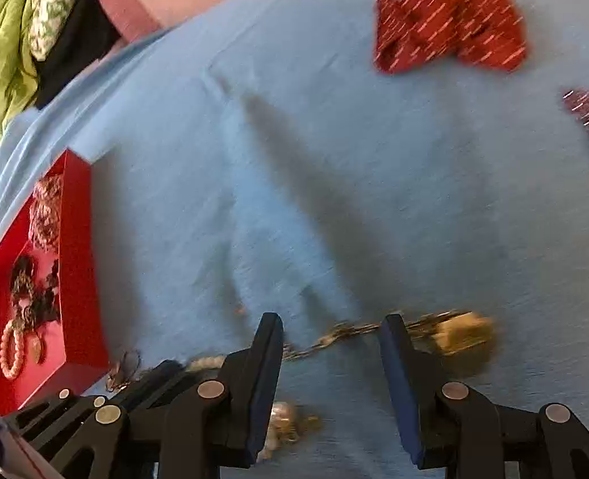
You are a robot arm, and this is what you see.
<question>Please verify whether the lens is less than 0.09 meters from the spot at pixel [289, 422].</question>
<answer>no</answer>
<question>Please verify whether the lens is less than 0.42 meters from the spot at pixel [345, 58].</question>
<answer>yes</answer>
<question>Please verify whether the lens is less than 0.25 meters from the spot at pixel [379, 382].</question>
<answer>yes</answer>
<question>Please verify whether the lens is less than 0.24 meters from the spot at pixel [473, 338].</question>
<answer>yes</answer>
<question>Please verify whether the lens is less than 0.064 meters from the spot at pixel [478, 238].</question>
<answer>no</answer>
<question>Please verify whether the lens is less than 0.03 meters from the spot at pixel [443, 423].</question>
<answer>no</answer>
